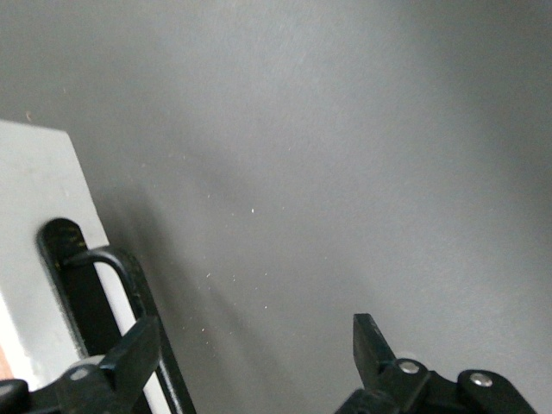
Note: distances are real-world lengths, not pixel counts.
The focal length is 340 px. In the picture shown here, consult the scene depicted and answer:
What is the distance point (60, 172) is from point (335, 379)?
0.300 metres

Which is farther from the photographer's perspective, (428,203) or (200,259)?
(200,259)

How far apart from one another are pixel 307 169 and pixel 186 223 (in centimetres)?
12.8

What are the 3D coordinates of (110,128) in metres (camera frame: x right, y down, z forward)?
(-0.163, -0.079, 0.322)

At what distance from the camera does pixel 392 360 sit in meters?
0.115

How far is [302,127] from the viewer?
306 millimetres

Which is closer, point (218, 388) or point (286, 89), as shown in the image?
point (286, 89)

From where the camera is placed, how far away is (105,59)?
12.37 inches

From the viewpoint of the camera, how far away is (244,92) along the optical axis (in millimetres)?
307

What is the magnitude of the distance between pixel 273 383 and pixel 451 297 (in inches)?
7.64

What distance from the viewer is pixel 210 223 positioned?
1.065 feet

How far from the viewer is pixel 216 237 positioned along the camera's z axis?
32.6cm

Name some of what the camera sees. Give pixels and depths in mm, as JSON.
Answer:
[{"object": "handle", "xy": [128, 285], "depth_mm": 203}]

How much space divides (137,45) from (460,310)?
0.392 m

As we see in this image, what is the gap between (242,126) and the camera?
31.1cm

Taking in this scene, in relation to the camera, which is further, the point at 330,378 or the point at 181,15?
the point at 330,378

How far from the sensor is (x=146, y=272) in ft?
1.102

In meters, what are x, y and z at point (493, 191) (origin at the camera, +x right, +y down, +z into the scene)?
(0.194, -0.017, 0.299)
